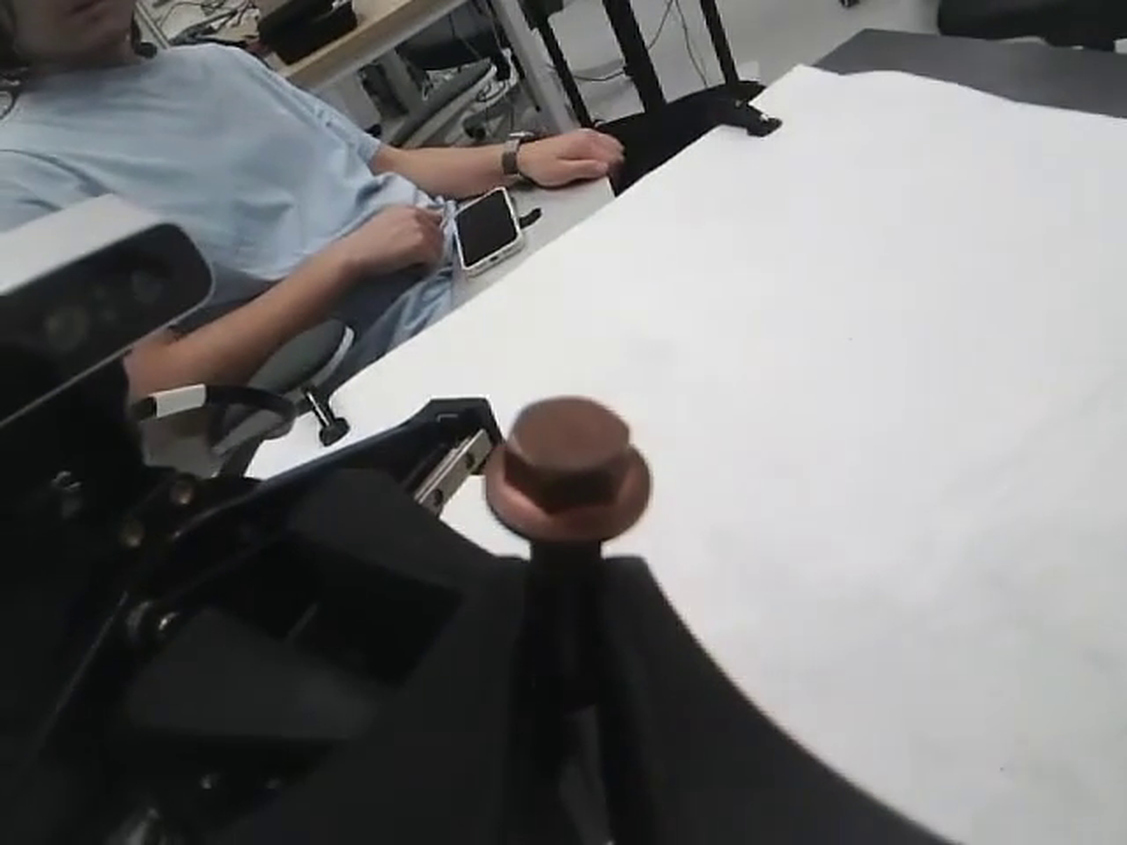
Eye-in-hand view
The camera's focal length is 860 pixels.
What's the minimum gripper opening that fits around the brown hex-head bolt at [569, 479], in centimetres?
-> 2.0 centimetres
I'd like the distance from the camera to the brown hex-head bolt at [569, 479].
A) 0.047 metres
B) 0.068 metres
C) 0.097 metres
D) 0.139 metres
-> C)
